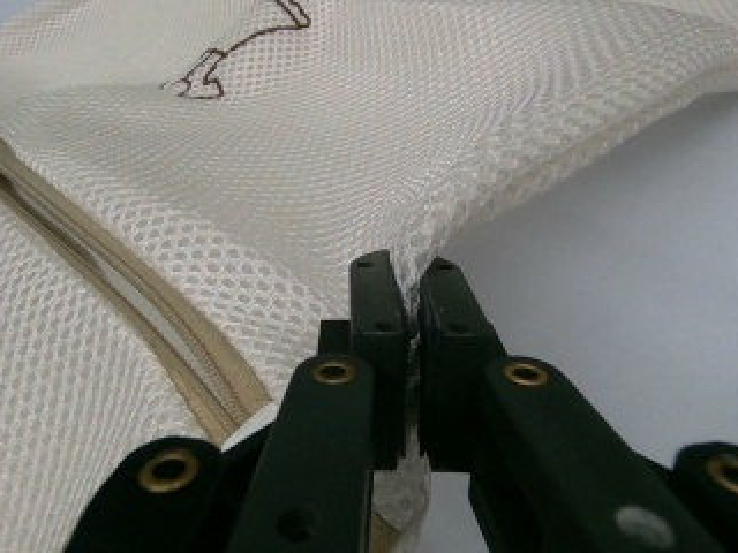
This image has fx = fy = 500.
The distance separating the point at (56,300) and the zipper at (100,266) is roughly 17 millimeters.
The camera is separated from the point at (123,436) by 116 millimeters.
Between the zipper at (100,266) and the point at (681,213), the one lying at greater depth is the point at (681,213).
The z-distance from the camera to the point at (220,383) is 103 millimeters.
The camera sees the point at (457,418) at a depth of 78 millimeters.
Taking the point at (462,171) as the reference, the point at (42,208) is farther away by 49 millimeters.
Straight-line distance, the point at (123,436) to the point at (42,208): 99 millimeters.
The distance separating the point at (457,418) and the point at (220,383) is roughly 51 millimeters.
